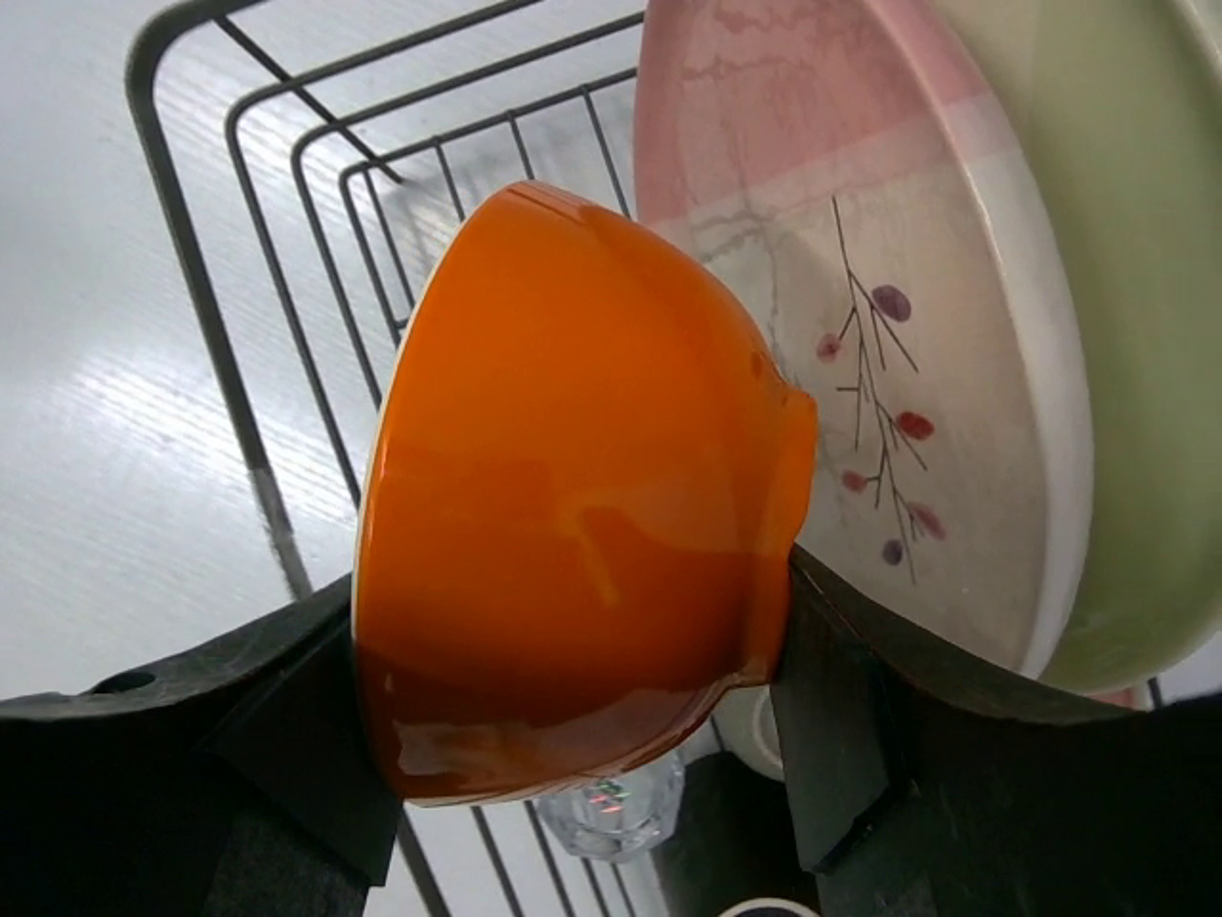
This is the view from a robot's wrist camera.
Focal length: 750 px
Input: Would tapping the dish rack seen at (371, 153) from the right move it closer to the middle of the image?
1. no
2. yes
Output: 1
Input: Should someone behind the camera, looking the same way, grab the dish rack seen at (371, 153) with their right or left hand if they want to reach across their body?
1. left
2. right
Output: 2
